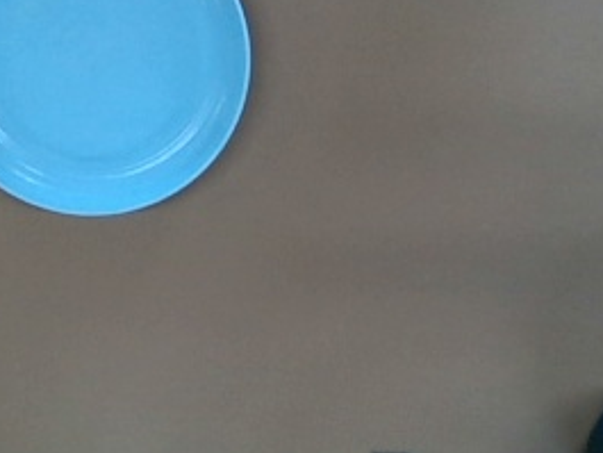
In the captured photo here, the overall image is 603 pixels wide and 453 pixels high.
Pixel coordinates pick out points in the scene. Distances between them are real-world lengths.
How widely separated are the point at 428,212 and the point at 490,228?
0.04m

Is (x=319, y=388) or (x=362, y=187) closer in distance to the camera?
(x=362, y=187)

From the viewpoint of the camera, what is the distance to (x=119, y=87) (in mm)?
553

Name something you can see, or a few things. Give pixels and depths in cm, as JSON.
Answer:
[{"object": "blue plate", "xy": [89, 53], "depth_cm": 54.3}]

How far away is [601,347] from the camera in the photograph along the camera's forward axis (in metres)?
0.67

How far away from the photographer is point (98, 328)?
0.61m

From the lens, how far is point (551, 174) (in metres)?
0.62

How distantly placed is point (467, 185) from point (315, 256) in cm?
11.3

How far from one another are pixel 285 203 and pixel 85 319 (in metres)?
0.16

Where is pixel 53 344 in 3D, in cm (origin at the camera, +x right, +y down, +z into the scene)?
(-17.5, 8.4, 61.4)

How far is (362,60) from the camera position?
57.6cm

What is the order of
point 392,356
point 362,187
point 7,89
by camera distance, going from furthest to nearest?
point 392,356
point 362,187
point 7,89

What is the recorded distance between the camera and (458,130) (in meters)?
0.60

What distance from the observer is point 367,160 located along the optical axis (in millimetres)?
600

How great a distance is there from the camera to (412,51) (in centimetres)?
57.9

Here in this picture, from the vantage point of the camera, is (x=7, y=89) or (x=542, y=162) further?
(x=542, y=162)

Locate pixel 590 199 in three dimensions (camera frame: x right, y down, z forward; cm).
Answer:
(19.4, -2.0, 63.2)

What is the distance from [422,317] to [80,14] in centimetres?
31.6
